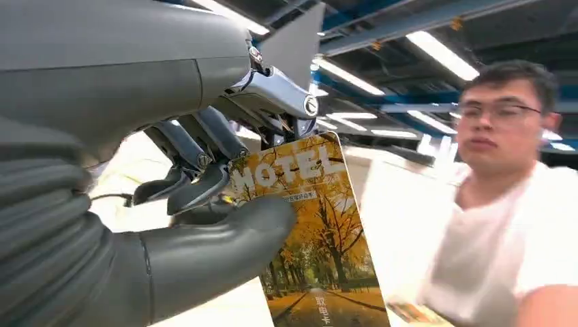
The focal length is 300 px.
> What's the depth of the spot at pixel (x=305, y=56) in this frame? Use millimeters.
566 mm
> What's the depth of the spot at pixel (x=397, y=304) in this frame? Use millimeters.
511 mm
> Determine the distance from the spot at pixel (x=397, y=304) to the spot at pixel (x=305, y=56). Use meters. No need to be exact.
0.48 m
